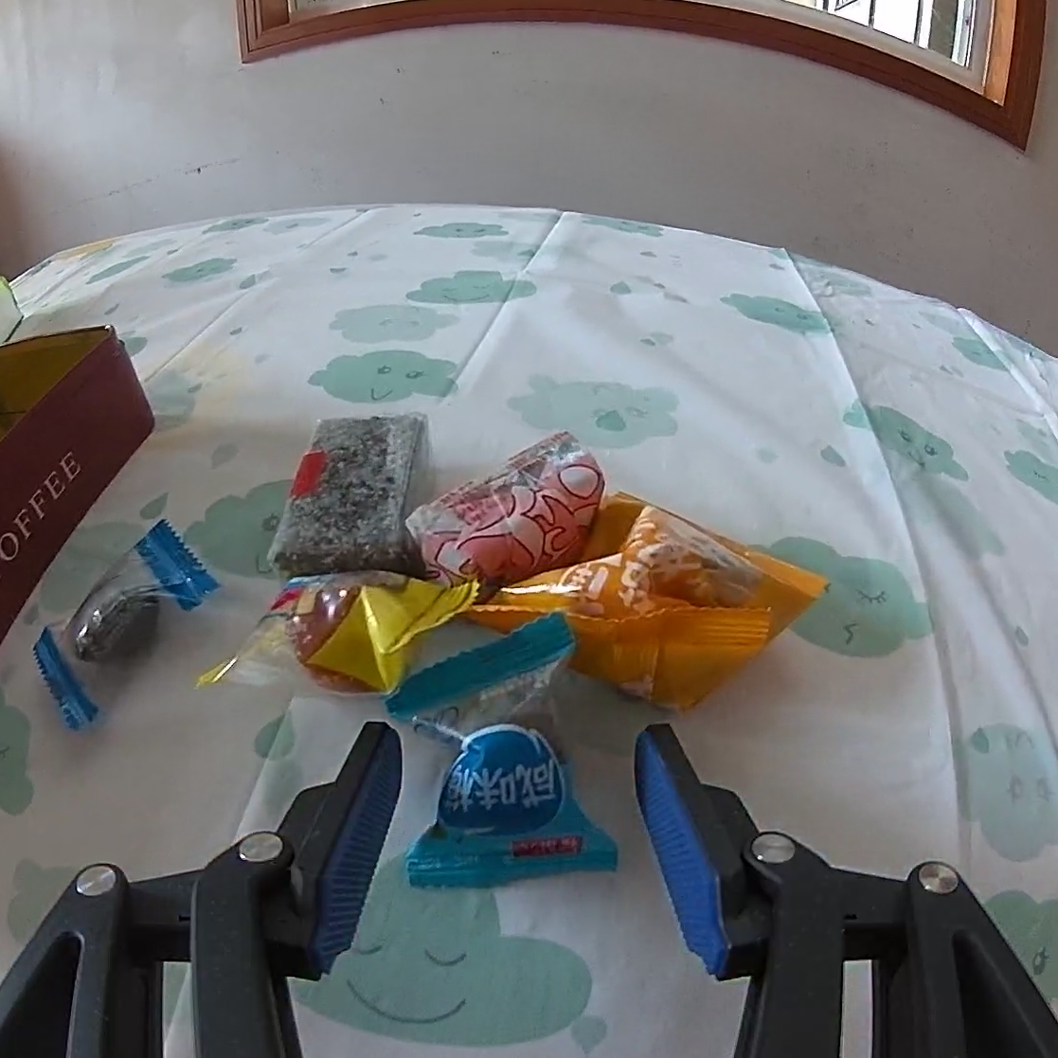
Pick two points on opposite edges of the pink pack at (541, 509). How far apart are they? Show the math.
Real size ~ 5.2 cm
Edge pixels: (426, 572), (604, 475)
Size in the image = sqrt((604 - 426)**2 + (572 - 475)**2) = 203 px
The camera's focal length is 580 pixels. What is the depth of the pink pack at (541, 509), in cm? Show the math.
Distance = focal length * real size / size in the image = 580 * 5.2 / 203 = 14.9 cm
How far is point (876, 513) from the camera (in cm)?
18.6
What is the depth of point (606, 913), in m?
0.109
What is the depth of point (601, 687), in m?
0.145
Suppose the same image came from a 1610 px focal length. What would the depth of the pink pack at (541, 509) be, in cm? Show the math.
Distance = focal length * real size / size in the image = 1610 * 5.2 / 203 = 41.2 cm
